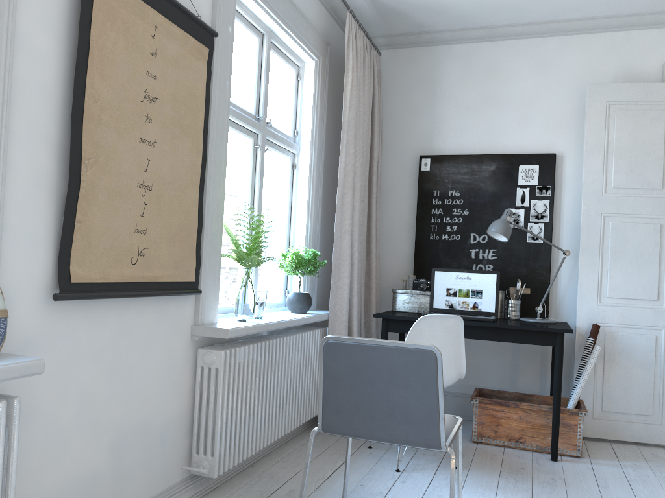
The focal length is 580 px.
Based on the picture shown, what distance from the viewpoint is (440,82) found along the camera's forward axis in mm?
4305

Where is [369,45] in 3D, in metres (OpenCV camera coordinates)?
(0.26, -1.51, 4.07)

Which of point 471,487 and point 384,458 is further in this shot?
point 384,458

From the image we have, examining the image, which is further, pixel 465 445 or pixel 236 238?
pixel 465 445

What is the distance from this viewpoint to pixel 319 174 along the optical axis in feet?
12.4

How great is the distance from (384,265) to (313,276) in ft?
2.70

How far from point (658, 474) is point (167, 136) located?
10.1 ft

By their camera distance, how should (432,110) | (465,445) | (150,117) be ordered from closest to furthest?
1. (150,117)
2. (465,445)
3. (432,110)

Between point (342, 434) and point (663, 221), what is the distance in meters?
2.81

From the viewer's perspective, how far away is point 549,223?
13.0 feet

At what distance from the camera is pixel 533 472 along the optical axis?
3.07 meters

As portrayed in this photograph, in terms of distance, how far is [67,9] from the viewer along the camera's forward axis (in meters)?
1.76

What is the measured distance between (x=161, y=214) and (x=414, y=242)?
2490 millimetres

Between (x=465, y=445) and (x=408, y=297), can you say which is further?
(x=408, y=297)

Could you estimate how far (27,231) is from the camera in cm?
166

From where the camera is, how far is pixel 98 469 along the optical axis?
1978 millimetres

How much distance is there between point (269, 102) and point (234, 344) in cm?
149

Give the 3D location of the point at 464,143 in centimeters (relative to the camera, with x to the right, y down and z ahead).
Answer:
(97, -85, 423)

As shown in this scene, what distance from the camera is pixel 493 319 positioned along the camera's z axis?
136 inches

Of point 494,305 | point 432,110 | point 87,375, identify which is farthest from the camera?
point 432,110

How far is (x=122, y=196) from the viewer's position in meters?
1.97

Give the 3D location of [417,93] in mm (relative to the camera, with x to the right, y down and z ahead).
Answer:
(647, -1263, 4361)

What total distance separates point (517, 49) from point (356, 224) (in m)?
1.78
